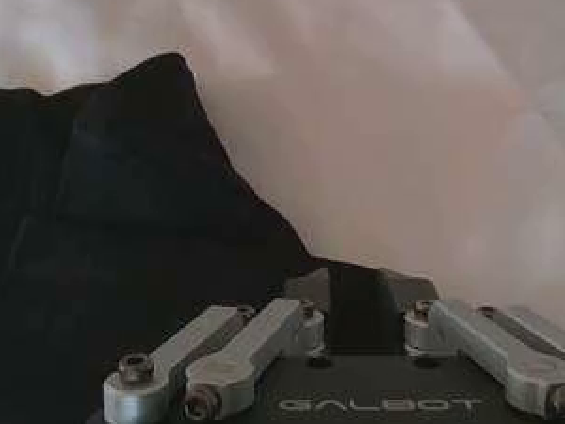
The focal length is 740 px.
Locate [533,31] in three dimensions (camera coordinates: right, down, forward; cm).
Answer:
(10.9, -7.8, 30.7)

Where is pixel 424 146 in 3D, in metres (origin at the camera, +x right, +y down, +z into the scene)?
(0.053, -0.025, 0.271)

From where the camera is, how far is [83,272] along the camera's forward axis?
245 millimetres

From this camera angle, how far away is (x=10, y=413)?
20.6 cm

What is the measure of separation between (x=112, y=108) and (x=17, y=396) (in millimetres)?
114

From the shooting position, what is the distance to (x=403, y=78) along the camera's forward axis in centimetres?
30.1

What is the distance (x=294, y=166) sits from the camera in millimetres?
277

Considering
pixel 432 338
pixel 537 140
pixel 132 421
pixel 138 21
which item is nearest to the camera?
pixel 132 421

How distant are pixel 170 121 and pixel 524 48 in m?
0.15

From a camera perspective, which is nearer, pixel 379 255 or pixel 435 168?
pixel 379 255

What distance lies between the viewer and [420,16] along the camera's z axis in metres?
0.33

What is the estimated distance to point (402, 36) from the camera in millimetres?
323

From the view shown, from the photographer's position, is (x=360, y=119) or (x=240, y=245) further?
(x=360, y=119)

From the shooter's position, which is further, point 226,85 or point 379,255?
point 226,85

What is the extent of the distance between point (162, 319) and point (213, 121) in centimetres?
10.5

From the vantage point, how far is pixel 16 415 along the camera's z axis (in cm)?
20.6

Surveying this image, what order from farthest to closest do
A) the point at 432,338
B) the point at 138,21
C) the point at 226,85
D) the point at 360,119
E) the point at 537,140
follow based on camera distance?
the point at 138,21
the point at 226,85
the point at 360,119
the point at 537,140
the point at 432,338

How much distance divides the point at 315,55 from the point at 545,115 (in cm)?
10.7

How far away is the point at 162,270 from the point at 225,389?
123mm

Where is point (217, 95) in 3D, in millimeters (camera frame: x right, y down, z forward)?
(-28, -51, 318)

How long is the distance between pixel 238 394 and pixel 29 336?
12.2 cm

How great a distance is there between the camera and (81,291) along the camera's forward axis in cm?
23.9

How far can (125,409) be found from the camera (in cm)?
12.3
